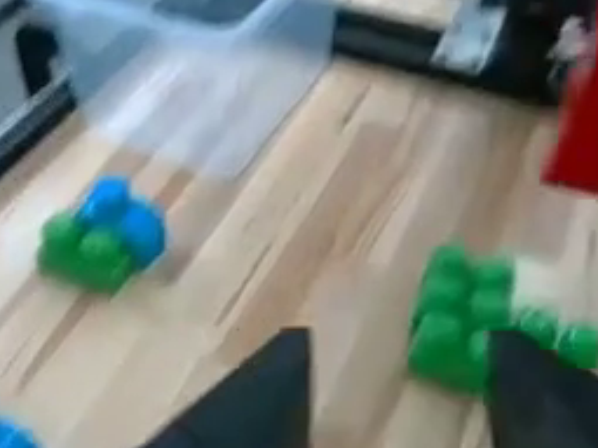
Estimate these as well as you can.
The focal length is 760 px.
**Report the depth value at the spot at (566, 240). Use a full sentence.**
The distance from the camera to the spot at (566, 240) is 58.5 centimeters.

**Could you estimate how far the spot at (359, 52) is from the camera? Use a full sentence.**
Relative to the camera, the spot at (359, 52) sits at a depth of 76.2 centimeters.

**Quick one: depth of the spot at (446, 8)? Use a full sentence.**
The depth of the spot at (446, 8) is 82.5 centimeters.

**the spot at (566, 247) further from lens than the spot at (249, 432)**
Yes.

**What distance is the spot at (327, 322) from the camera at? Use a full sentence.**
Relative to the camera, the spot at (327, 322) sits at a depth of 52.5 centimeters.

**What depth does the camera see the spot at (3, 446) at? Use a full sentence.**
The range from the camera to the spot at (3, 446) is 41.4 centimeters.

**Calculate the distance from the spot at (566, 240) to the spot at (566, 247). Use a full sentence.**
The vector from the spot at (566, 240) to the spot at (566, 247) has a length of 0.7 centimeters.

